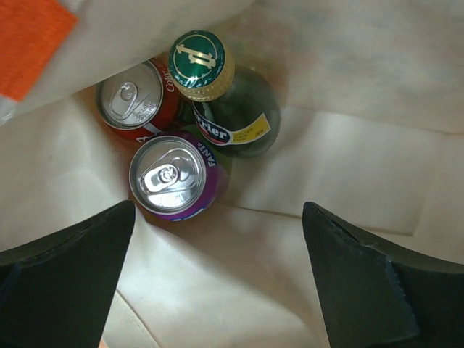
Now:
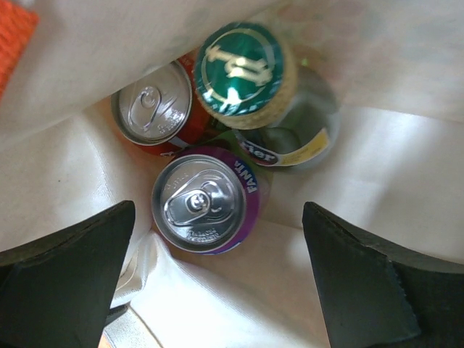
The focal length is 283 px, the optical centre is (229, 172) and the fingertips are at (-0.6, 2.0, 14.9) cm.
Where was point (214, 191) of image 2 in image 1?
[181, 165]
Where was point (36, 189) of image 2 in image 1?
[31, 162]
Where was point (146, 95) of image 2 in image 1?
[126, 89]
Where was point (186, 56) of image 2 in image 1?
[158, 58]
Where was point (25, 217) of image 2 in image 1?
[22, 183]
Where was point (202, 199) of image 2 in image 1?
[172, 171]
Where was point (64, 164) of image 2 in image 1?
[56, 142]
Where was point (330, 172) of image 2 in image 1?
[278, 162]
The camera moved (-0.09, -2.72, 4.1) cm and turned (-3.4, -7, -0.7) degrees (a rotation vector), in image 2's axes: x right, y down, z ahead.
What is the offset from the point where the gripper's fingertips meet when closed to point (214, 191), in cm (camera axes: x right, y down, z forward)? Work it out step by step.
Match in image 1: (181, 165)
Lens distortion: small
Without the rotation = (181, 165) rotated by (3.4, 7, 0.7) degrees = (216, 148)
Parallax in y = 148 - 191 = -43 px
Pixels from centre = 148 - 172 = -24 px
Depth = (focal length × move down - pixels from centre × move ahead) / parallax = (283 × (-2.72) - (-24) × 4.1) / (-43) = (-769.76 - (-98.4)) / (-43) = -671.36 / (-43) = 15.6 cm
Right of the camera = (x - centre x) × depth / focal length = (214 - 229) × 15.6 / 283 = -0.8 cm
Down from the camera = (y - centre y) × depth / focal length = (191 - 172) × 15.6 / 283 = 1.0 cm
From the fingertips = (right, down, depth) - fingertips = (-0.8, 1.0, 15.6) - (-0.6, 2.0, 14.9) = (-0.2, -1.0, 0.7) cm
Is that point where the fingertips would close? maybe
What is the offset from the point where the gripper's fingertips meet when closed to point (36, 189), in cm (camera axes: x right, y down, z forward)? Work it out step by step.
Match in image 1: (31, 162)
Lens distortion: small
Without the rotation = (31, 162) rotated by (3.4, 7, 0.7) degrees = (78, 144)
Parallax in y = 144 - 189 = -45 px
Pixels from centre = 144 - 172 = -28 px
Depth = (focal length × move down - pixels from centre × move ahead) / parallax = (283 × (-2.72) - (-28) × 4.1) / (-45) = (-769.76 - (-114.8)) / (-45) = -654.96 / (-45) = 14.6 cm
Right of the camera = (x - centre x) × depth / focal length = (36 - 229) × 14.6 / 283 = -10.0 cm
Down from the camera = (y - centre y) × depth / focal length = (189 - 172) × 14.6 / 283 = 0.9 cm
From the fingertips = (right, down, depth) - fingertips = (-10.0, 0.9, 14.6) - (-0.6, 2.0, 14.9) = (-9.4, -1.1, -0.3) cm
Is that point where the fingertips would close? no
